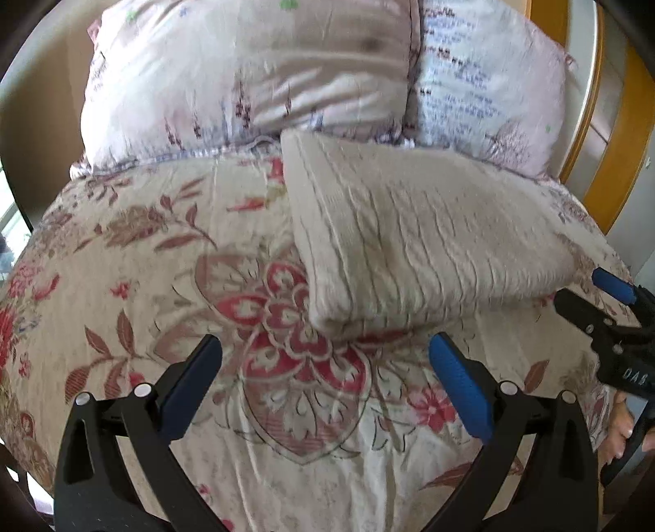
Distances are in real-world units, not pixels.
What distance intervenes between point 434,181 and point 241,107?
0.237m

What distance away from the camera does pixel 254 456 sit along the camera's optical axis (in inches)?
3.52

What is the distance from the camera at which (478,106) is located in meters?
0.299

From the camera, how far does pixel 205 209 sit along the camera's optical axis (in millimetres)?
216

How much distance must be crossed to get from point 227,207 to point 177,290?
0.098 m

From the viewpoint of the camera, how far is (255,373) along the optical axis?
12.1 centimetres

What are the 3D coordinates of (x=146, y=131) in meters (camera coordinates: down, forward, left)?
(-0.178, 0.232, 0.237)

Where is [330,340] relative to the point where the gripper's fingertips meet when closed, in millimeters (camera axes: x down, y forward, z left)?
(6, 7, -3)

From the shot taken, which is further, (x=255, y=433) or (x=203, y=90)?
(x=203, y=90)

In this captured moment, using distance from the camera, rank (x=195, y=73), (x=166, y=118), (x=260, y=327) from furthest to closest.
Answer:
(x=166, y=118)
(x=195, y=73)
(x=260, y=327)

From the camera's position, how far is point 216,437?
0.091 m

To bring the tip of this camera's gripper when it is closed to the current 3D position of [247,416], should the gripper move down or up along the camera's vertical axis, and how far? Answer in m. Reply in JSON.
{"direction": "down", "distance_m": 0.038}

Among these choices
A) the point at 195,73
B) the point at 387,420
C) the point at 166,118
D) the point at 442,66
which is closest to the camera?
the point at 387,420

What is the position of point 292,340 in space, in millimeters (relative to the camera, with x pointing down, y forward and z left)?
(41, 136, 19)

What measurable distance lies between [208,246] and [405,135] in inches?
13.17

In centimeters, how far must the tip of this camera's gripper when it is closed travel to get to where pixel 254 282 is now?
6.1

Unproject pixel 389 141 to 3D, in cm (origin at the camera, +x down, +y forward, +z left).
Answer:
(-18.6, 32.9, -9.3)

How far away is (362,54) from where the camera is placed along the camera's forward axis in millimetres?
242

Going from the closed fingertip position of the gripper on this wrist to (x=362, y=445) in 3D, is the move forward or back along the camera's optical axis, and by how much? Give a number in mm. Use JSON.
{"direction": "back", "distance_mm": 31}

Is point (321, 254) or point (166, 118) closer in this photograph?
point (321, 254)

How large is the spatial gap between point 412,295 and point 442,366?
0.142 feet

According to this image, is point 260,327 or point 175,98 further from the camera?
point 175,98

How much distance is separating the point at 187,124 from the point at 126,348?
27.1 centimetres

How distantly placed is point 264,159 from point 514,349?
320 millimetres

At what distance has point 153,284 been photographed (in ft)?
0.502

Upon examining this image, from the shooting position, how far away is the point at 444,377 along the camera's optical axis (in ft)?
0.295

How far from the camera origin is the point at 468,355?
0.137m
